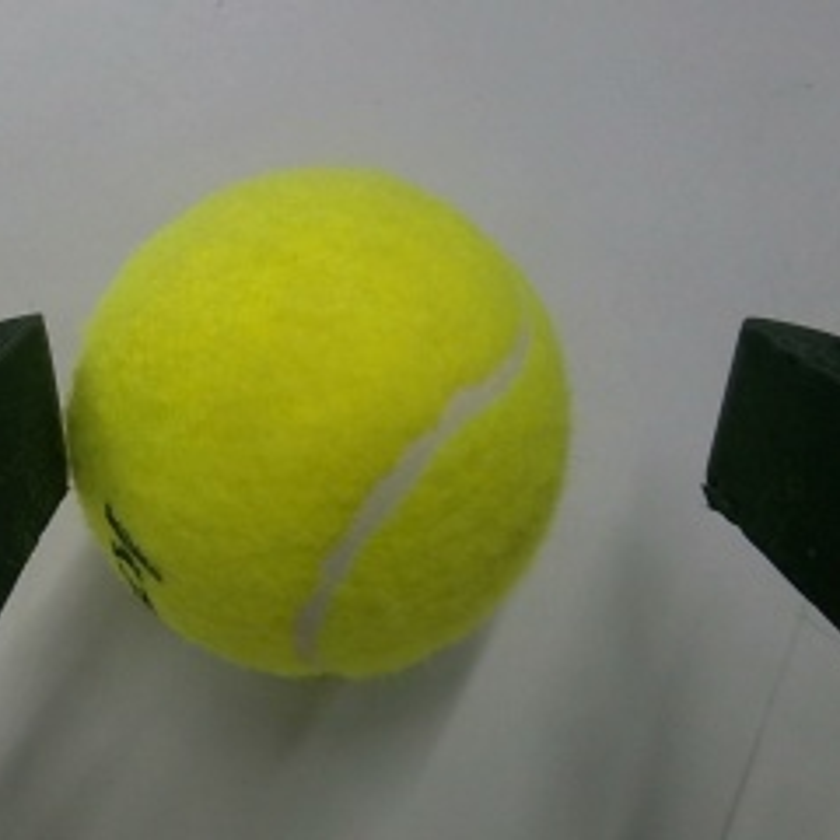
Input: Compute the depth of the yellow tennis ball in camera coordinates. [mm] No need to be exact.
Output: Around 74 mm
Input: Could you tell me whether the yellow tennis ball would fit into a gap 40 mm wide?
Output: No
